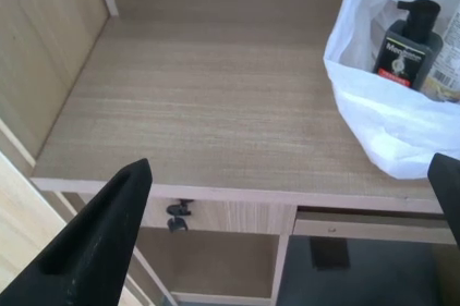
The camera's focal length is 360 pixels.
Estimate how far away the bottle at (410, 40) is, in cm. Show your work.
Physical size: about 6.2 cm
Opposite edges: (387, 31), (438, 51)
Size in pixels = sqrt((438 - 387)^2 + (51 - 31)^2) = 55 px
Distance = focal length * physical size / size in pixels = 360 * 6.2 / 55 = 40.6 cm
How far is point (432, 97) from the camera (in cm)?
48.1
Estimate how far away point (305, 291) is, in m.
1.048
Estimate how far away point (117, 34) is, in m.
0.552
